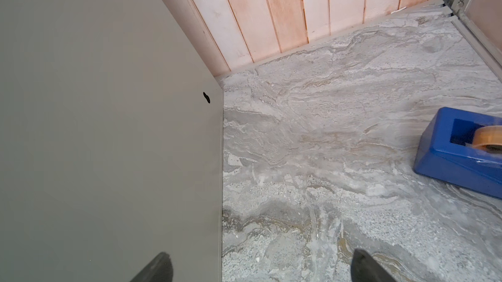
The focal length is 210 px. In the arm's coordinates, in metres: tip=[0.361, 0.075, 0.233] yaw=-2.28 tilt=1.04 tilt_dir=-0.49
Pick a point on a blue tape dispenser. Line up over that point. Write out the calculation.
Blue tape dispenser: at (490, 162)
Going straight down, the gripper lands at: (315, 271)
Gap right in the picture ≈ 0.191 m
Gap up in the picture ≈ 0.085 m
Picture right, in the arm's axes = (cos(yaw), sin(yaw)) = (cos(-2.28), sin(-2.28)) = (-0.651, -0.759)
Picture up, in the arm's axes = (-sin(yaw), cos(yaw)) = (0.759, -0.651)
Move = gap right * picture right + gap up * picture up = 0.191 * (-0.651, -0.759) + 0.085 * (0.759, -0.651) = (-0.060, -0.200) m
Goal = tip + move = (0.361, 0.075) + (-0.060, -0.200) = (0.301, -0.125) m
Distance to move = sqrt((-0.060)^2 + (-0.200)^2) = 0.209 m
Lined up already (within 0.02 m)? 0.209 >= 0.02, so no
